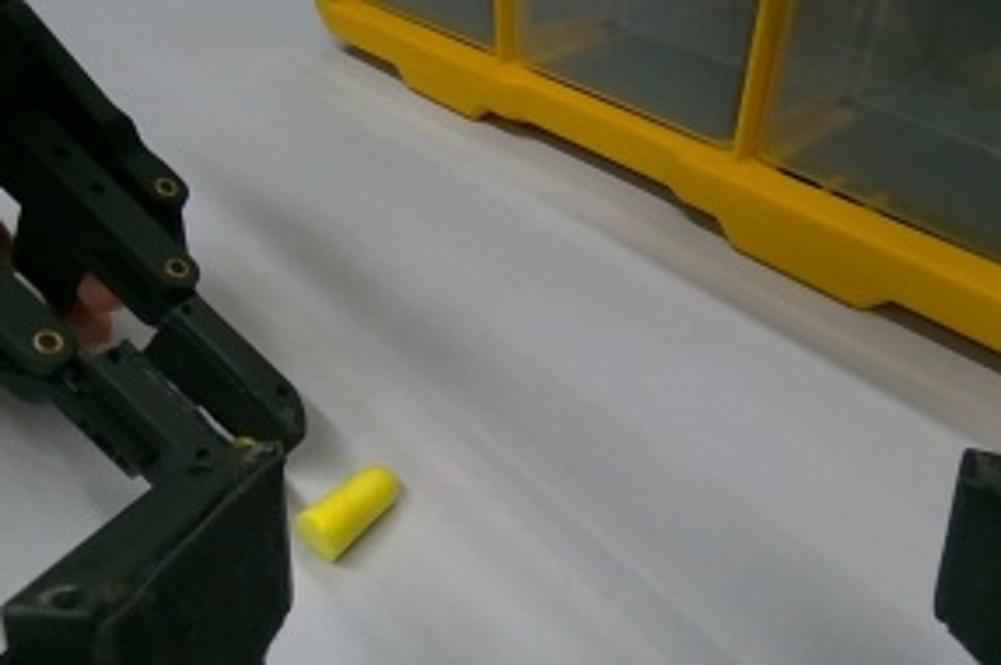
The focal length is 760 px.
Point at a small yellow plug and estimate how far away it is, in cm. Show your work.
Location: (334, 519)
Endpoints: (308, 546), (385, 470)
Size in pixels = √((385 - 308)² + (546 - 470)²) = 108 px
Real size ≈ 2.4 cm
Depth = focal length × real size / size in pixels = 760 × 2.4 / 108 = 16.9 cm
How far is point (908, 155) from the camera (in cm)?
21.7
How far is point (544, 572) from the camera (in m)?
0.168
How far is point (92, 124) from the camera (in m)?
0.176
